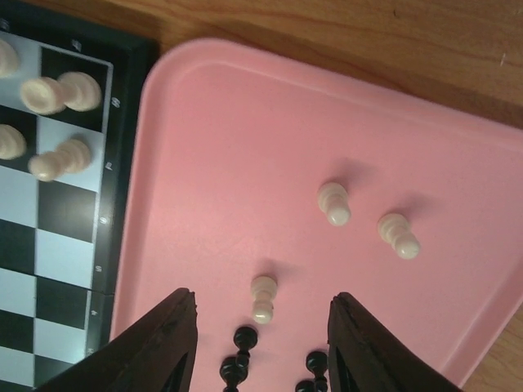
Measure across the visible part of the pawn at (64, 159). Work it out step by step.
Actual size ≈ 2.8 cm
Edges: (33, 175), (88, 148)
Size in pixels = sqrt((88 - 33)^2 + (175 - 148)^2) = 61 px
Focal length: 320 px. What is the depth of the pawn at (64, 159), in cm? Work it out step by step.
Distance = focal length * actual size / size in pixels = 320 * 2.8 / 61 = 14.7 cm
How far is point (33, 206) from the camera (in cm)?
16.9
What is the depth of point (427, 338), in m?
0.201
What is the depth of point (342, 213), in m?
0.147
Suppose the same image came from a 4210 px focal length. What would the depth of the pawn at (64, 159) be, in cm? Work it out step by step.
Distance = focal length * actual size / size in pixels = 4210 * 2.8 / 61 = 193.2 cm
